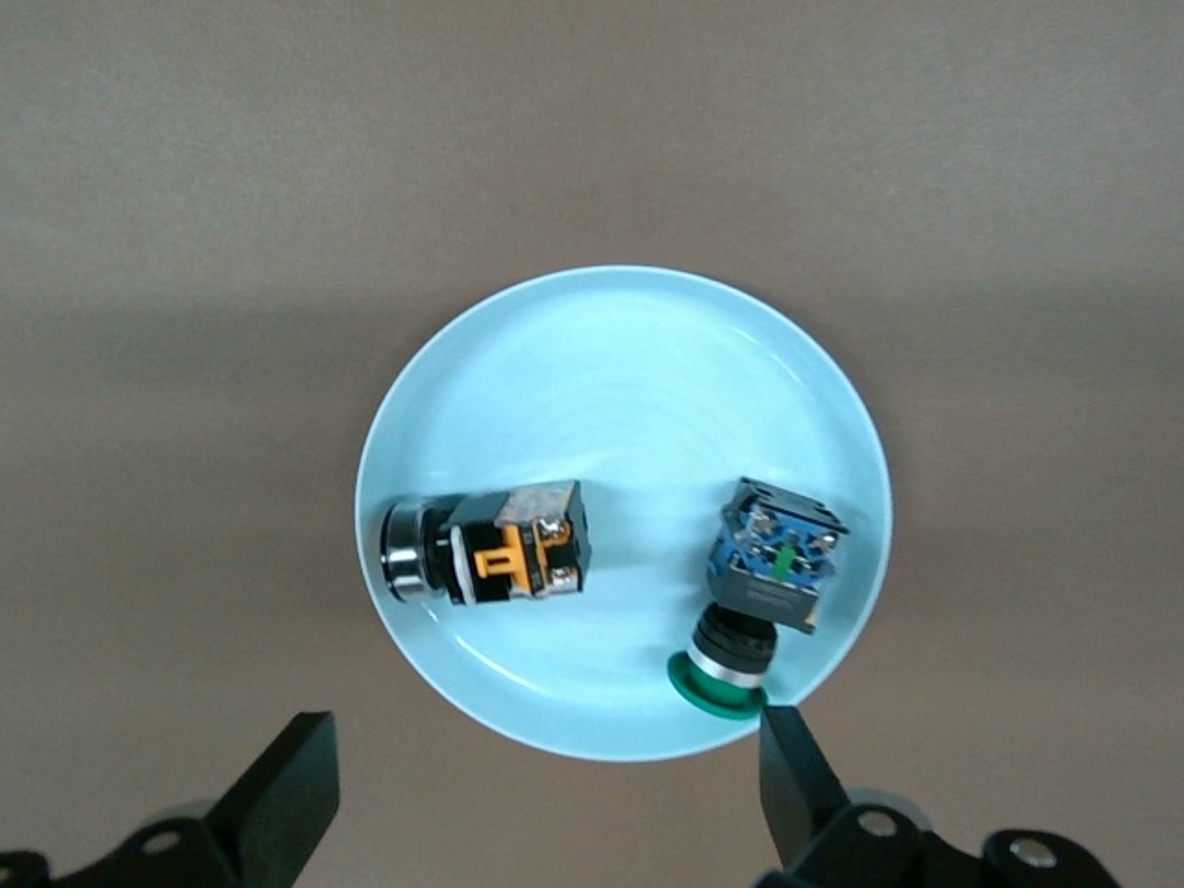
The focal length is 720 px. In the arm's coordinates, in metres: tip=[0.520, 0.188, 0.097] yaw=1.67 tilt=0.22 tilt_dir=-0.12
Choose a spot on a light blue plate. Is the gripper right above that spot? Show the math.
Light blue plate: at (611, 378)
Going straight down, the gripper lands at: (577, 571)
Gap right in the image ≈ 0.011 m
Gap up in the image ≈ 0.058 m
Image right, in the arm's axes = (cos(yaw), sin(yaw)) = (cos(1.67), sin(1.67)) = (-0.099, 0.995)
Image up, in the arm's axes = (-sin(yaw), cos(yaw)) = (-0.995, -0.099)
Move = gap right × image right + gap up × image up = 0.011 × (-0.099, 0.995) + 0.058 × (-0.995, -0.099) = (-0.059, 0.005) m
New position = tip + move = (0.520, 0.188) + (-0.059, 0.005) = (0.461, 0.193) m
Length of the move = √((-0.059)² + 0.005²) = 0.059 m
Lined up (within 0.02 m)? 0.059 ≥ 0.02, so no
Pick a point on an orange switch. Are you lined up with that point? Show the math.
Orange switch: at (496, 548)
Going straight down, the gripper lands at: (577, 571)
Gap right in the image ≈ -0.026 m
Gap up in the image ≈ 0.009 m
Image right, in the arm's axes = (cos(yaw), sin(yaw)) = (cos(1.67), sin(1.67)) = (-0.099, 0.995)
Image up, in the arm's axes = (-sin(yaw), cos(yaw)) = (-0.995, -0.099)
Move = gap right × image right + gap up × image up = -0.026 × (-0.099, 0.995) + 0.009 × (-0.995, -0.099) = (-0.006, -0.027) m
New position = tip + move = (0.520, 0.188) + (-0.006, -0.027) = (0.514, 0.161) m
Length of the move = √((-0.006)² + (-0.027)²) = 0.028 m
Lined up (within 0.02 m)? 0.028 ≥ 0.02, so no
